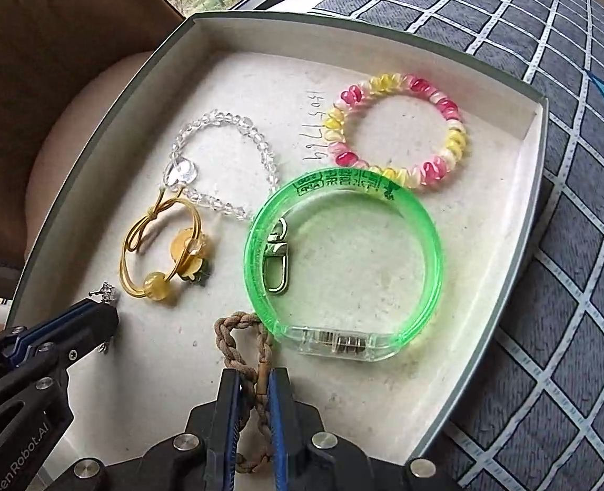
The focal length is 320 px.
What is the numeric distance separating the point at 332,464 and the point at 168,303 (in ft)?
0.362

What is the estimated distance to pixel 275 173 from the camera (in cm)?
15.1

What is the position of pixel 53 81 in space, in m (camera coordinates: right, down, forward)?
(-0.431, -0.333, 0.414)

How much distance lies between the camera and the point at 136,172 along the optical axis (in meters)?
0.177

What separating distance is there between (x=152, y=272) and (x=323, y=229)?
87mm

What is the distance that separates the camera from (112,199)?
174 millimetres

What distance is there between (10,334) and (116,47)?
0.550 meters

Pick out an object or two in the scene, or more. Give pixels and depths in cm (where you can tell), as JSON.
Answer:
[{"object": "shallow box", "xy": [539, 113]}, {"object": "clear bead bracelet", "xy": [221, 118]}, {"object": "grey grid-patterned cloth", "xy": [576, 360]}, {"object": "green bangle", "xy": [344, 181]}, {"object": "small silver ornament", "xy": [104, 290], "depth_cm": 15.5}, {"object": "braided tan cord", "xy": [238, 338]}]

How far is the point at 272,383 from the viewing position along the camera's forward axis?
4.15 inches

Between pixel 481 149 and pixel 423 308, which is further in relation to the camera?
pixel 481 149

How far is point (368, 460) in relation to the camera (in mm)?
66

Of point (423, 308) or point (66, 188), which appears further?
point (66, 188)

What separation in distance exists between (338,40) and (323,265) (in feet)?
0.400

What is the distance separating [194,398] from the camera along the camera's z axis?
5.03 inches

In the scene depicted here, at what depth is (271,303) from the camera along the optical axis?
0.436 feet

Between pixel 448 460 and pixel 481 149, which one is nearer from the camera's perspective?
pixel 448 460

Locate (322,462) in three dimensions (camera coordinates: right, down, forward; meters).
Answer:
(0.007, 0.053, 0.067)

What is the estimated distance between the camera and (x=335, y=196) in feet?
0.466
